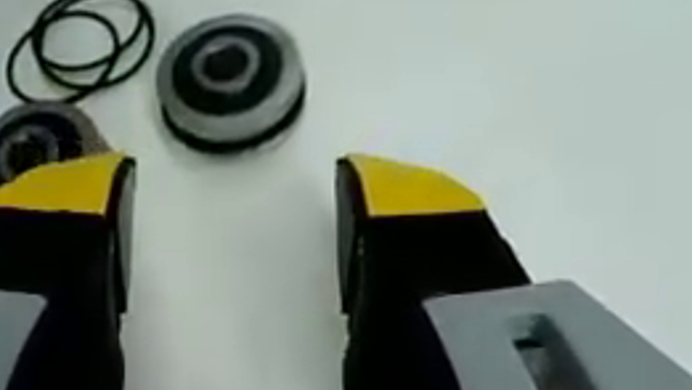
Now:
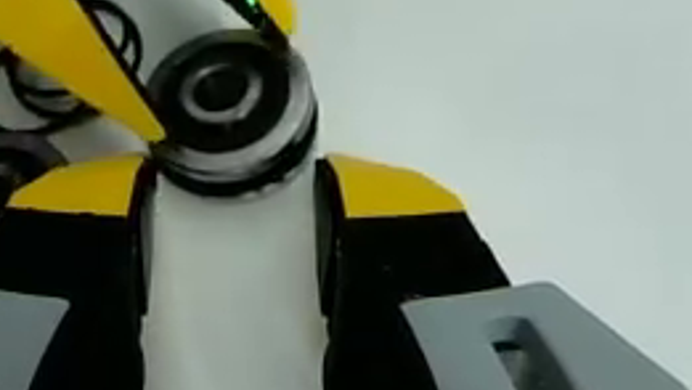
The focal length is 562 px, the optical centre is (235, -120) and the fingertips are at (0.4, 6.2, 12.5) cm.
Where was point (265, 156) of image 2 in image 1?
[264, 120]
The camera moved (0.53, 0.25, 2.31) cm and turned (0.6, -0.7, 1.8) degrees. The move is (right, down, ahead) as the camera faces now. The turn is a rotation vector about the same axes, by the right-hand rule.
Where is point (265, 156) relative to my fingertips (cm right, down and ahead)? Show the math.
Match in image 1: (264, 120)
Lens distortion: too large to triangulate
Estimated depth ~ 11.0 cm
Right of the camera ~ 0.6 cm
Down from the camera ~ 5.9 cm
Offset = (right, down, depth) - fingertips = (0.6, 5.9, 11.0) - (0.4, 6.2, 12.5) = (0.2, -0.3, -1.5) cm
Would closing now pinch that exact spot? yes
